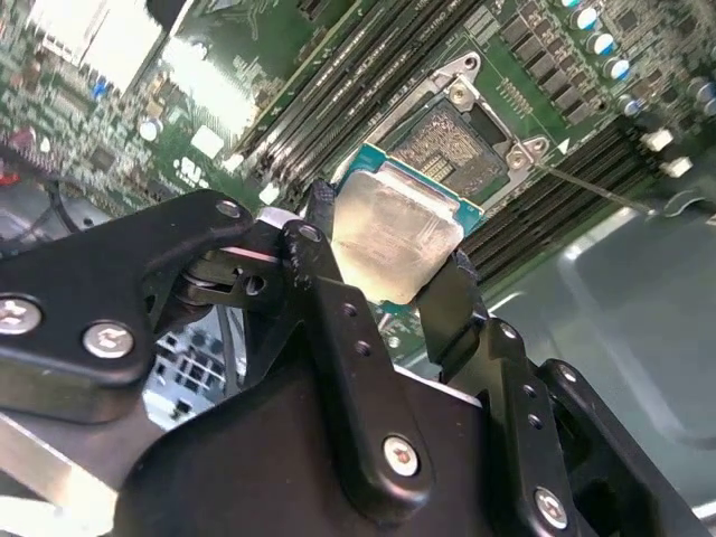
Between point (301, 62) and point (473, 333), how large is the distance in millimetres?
150

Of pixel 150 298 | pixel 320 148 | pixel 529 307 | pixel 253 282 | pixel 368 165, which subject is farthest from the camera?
pixel 529 307

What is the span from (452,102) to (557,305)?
4.80 inches

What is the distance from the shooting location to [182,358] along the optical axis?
297mm

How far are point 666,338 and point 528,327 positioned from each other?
0.070 metres

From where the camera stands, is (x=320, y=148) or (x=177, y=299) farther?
(x=320, y=148)

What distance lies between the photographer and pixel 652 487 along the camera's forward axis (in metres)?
0.086

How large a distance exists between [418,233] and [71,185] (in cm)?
20.2

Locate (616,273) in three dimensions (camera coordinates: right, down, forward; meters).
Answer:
(0.134, 0.004, 0.227)

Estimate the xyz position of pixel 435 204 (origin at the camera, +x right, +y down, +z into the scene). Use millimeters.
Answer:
(25, -20, 141)

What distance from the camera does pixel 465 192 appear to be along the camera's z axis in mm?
236

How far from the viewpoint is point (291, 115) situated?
0.214 m

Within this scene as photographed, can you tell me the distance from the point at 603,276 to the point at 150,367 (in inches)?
9.14

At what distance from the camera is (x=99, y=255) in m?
0.073

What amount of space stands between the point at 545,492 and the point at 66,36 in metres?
0.239

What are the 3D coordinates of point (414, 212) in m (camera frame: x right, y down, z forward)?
(0.018, -0.017, 0.138)

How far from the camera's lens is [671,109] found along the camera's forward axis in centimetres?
21.2

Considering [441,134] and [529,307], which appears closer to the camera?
[441,134]

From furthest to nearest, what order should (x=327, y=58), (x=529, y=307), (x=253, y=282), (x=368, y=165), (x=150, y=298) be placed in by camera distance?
(x=529, y=307) > (x=327, y=58) > (x=368, y=165) > (x=253, y=282) > (x=150, y=298)

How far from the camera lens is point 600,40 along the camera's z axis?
190mm

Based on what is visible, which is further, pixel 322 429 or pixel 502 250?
pixel 502 250

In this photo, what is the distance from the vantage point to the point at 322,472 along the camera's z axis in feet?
0.202

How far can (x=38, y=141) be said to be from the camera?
8.85 inches
